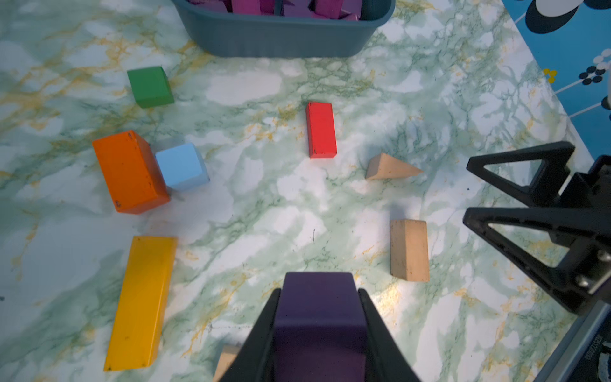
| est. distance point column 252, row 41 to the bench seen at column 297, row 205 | 6.7 inches. |
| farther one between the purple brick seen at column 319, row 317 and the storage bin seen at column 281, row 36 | The storage bin. |
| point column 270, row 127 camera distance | 9.7 inches. |
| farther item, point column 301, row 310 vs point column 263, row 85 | Point column 263, row 85. |
